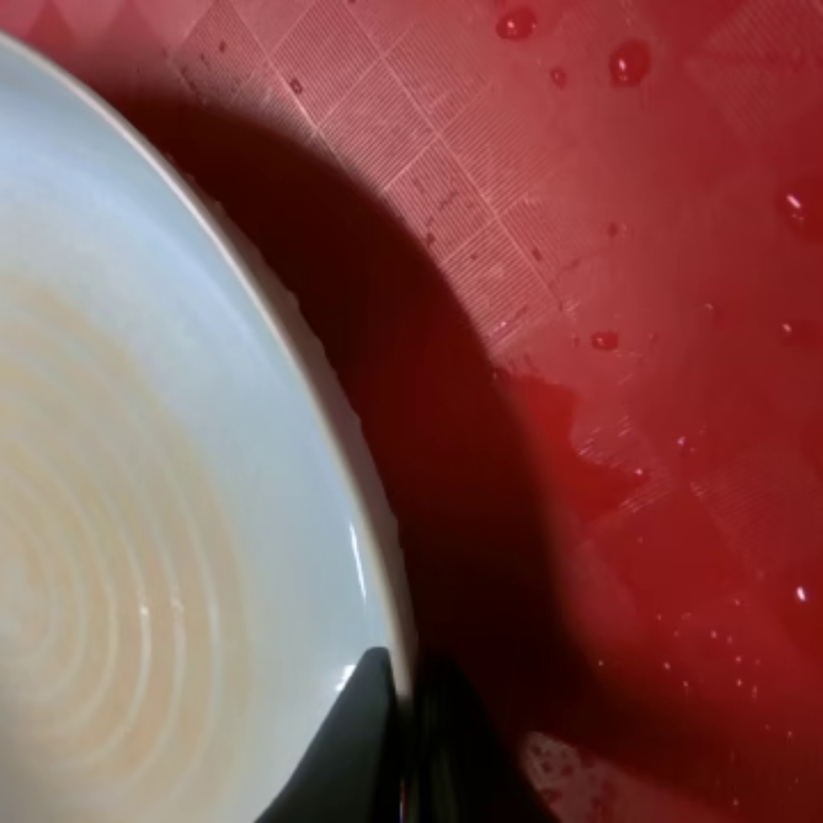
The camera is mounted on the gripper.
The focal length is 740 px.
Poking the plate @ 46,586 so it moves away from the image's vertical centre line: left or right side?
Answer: Right.
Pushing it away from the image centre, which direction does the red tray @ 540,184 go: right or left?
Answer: Right.
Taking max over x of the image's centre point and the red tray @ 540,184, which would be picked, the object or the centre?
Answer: The object.
